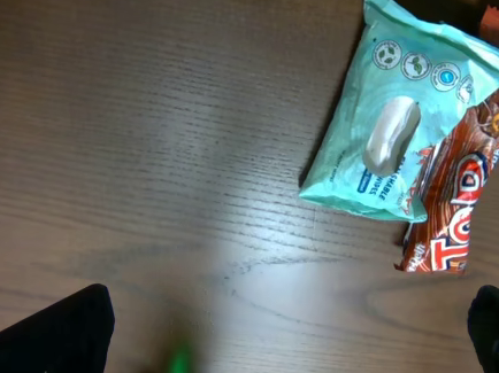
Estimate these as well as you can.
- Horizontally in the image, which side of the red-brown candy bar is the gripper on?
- left
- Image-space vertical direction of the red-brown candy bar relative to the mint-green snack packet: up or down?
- down
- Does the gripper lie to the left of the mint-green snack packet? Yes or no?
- yes
